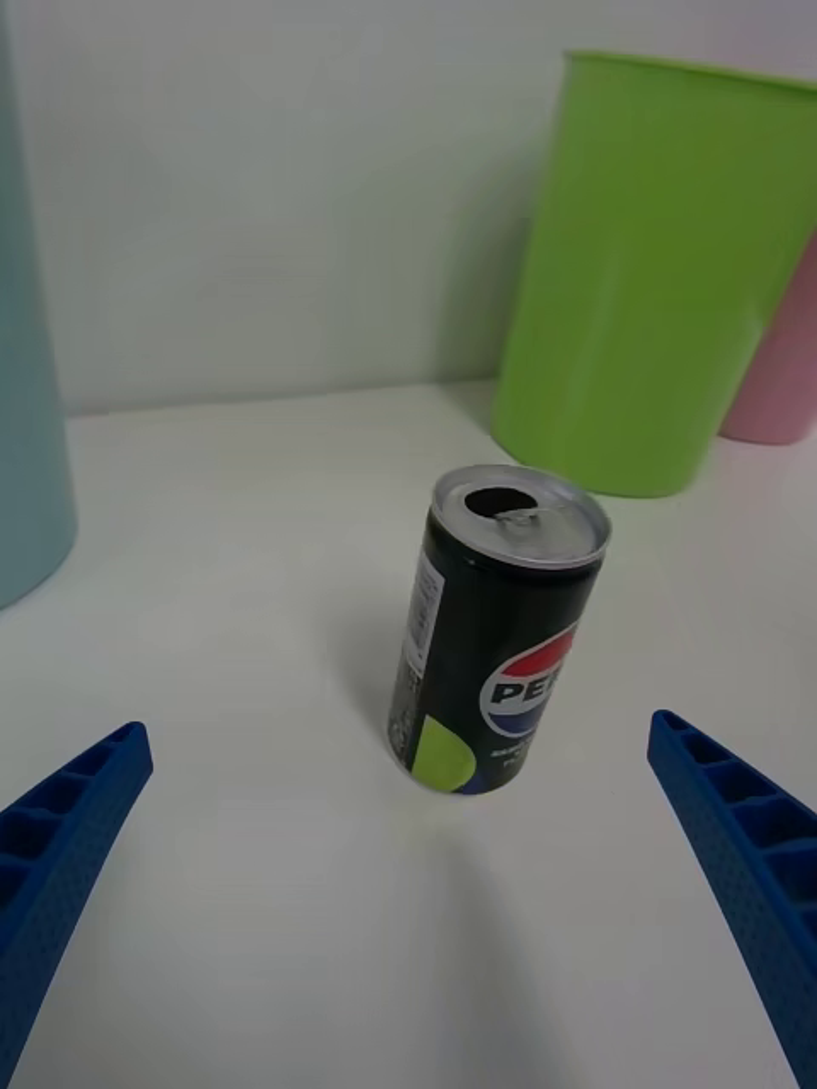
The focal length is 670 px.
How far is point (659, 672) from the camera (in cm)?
29.6
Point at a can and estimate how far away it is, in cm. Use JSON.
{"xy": [501, 630], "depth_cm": 18.6}
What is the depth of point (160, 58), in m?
0.333
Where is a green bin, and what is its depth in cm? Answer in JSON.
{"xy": [664, 264], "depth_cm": 34.6}
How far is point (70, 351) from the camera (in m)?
0.394
